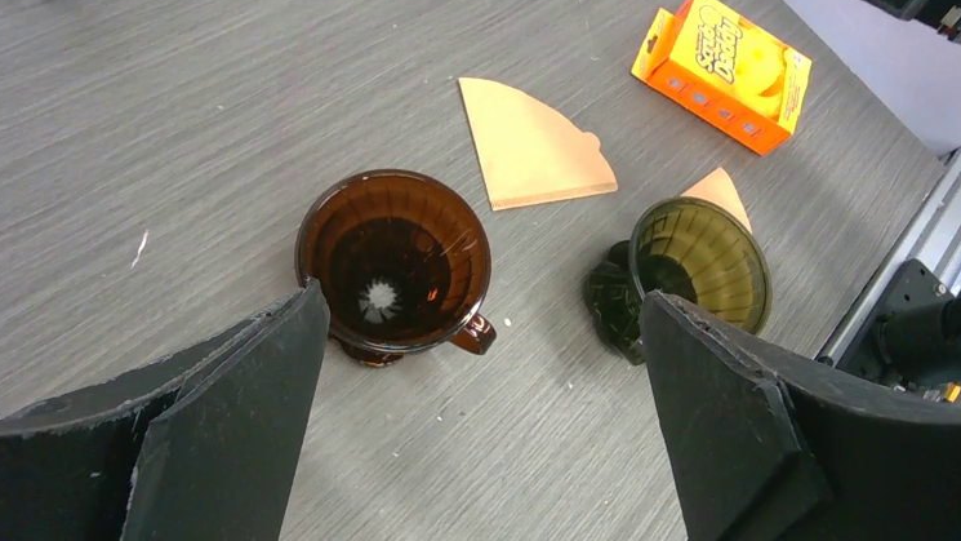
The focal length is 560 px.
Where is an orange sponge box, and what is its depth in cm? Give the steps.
Pixel: (712, 60)
Edge pixels: (652, 23), (798, 114)
Apparent span = sqrt((798 - 652)^2 + (114 - 23)^2) = 172 px
True span ≈ 16.4 cm
Distance = focal length * true span / apparent span = 560 * 16.4 / 172 = 53.4 cm
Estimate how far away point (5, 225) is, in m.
0.328
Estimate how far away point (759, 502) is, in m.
0.086
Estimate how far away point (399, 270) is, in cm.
37.7
